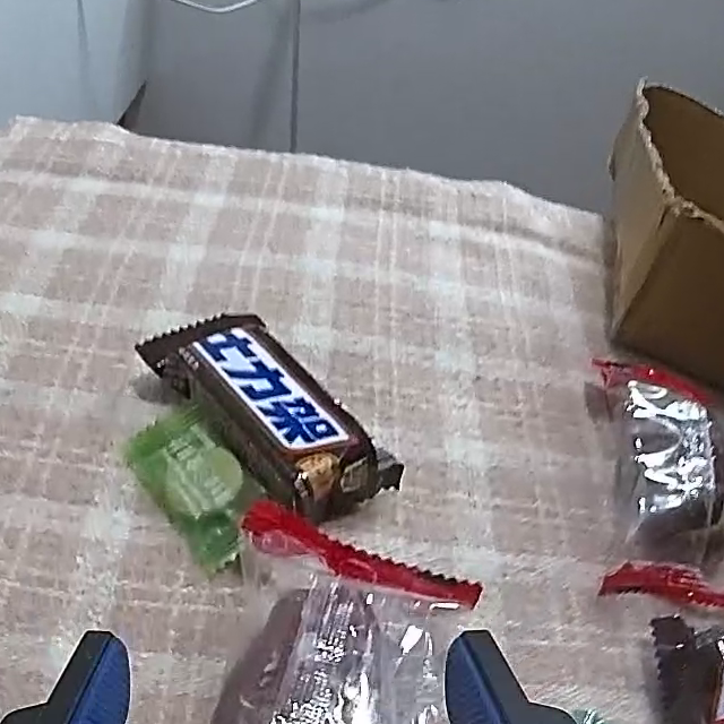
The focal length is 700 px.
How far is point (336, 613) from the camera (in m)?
0.136
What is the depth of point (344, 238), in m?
0.261
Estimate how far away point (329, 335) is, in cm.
22.6
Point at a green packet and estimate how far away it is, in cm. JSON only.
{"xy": [178, 462], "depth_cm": 18.3}
